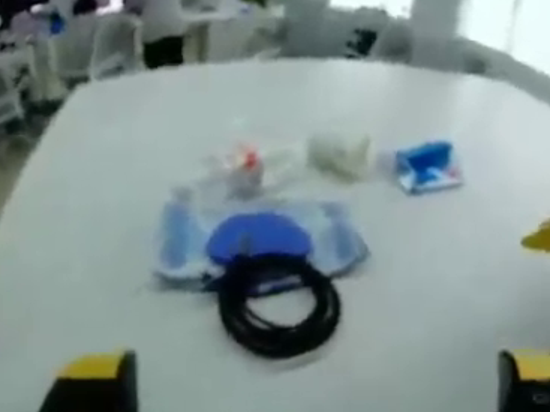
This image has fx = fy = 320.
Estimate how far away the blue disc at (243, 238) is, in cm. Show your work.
Actual size ≈ 10.8 cm
Opposite edges: (208, 242), (306, 232)
Apparent size = √((306 - 208)² + (242 - 232)²) = 99 px
Depth = focal length × actual size / apparent size = 320 × 10.8 / 99 = 34.9 cm
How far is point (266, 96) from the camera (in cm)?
71.7
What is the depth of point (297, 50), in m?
2.04
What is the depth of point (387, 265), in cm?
34.4
